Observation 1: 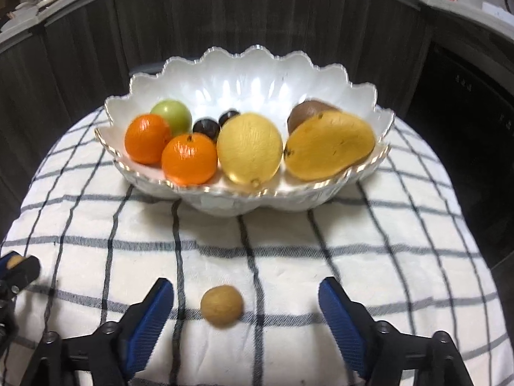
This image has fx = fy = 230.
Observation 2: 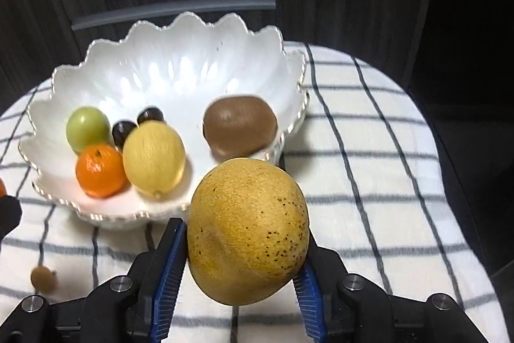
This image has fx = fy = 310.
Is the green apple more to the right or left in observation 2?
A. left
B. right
A
